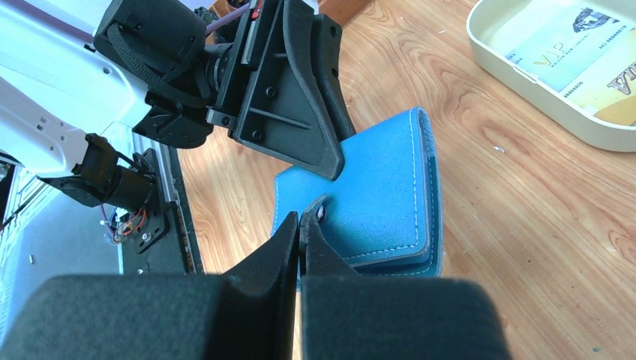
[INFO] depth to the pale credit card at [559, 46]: 11.2 in
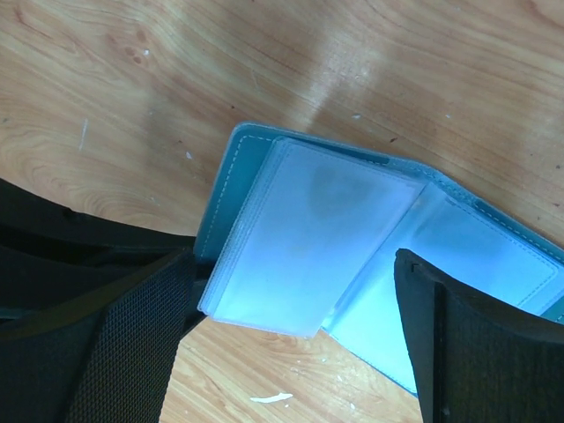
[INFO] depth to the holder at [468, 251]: 5.7 in
